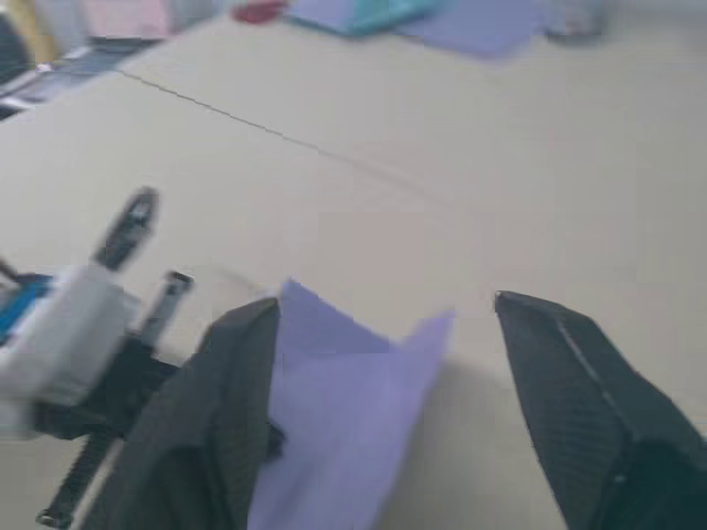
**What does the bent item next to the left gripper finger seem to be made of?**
Paper or thin fabric

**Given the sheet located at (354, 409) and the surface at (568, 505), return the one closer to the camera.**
The surface at (568, 505).

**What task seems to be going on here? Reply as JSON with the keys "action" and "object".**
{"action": "handling or folding", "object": "purple sheet"}

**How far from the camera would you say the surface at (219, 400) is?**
Approximately 60 mm.

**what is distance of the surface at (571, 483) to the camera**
Approximately 67 mm.

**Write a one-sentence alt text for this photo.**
A blurry wrist-camera view of dark gripper fingers beside a bent purple sheet on a pale tabletop, with more colourful items at the far edge.

